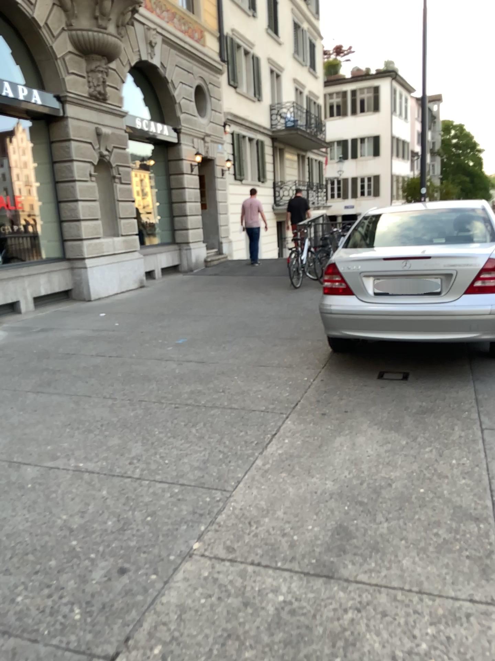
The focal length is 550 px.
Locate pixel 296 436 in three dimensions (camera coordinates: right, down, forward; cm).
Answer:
(31, 69, 348)

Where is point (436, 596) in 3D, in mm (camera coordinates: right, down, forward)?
(686, 980, 2000)

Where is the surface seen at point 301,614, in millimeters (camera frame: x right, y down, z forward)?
(189, 1016, 1943)

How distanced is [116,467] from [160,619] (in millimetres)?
1283

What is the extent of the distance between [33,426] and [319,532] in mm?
2301

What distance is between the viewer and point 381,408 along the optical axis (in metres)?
3.91

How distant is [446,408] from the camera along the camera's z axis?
3854 mm

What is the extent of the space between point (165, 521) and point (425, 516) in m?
1.21

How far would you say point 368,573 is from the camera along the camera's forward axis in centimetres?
214

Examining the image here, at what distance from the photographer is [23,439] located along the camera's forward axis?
142 inches

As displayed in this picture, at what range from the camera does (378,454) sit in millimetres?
3166

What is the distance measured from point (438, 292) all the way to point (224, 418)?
195cm

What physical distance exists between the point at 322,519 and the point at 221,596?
2.15 feet

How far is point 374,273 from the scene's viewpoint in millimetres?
4422

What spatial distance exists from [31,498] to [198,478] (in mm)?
875

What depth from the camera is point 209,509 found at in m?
2.66

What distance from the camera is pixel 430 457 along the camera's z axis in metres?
3.10

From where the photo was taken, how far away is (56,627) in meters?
1.95
